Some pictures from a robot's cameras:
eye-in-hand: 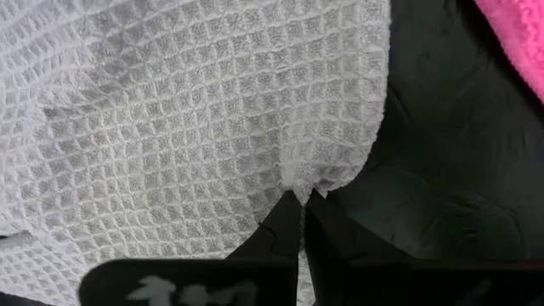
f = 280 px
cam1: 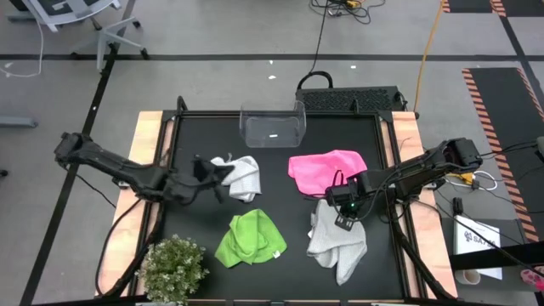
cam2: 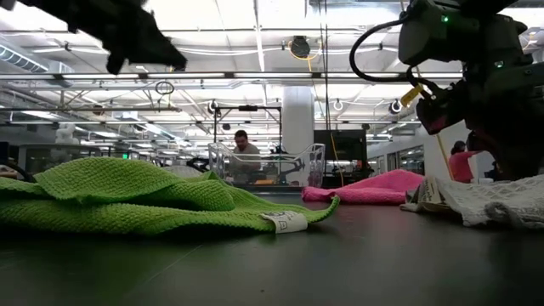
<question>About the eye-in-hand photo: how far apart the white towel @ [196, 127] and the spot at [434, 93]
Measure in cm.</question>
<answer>The Euclidean distance from the white towel @ [196, 127] to the spot at [434, 93] measures 9.6 centimetres.</answer>
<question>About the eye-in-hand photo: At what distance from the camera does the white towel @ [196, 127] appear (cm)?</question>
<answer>The white towel @ [196, 127] lies at roughly 12.1 centimetres from the camera.</answer>
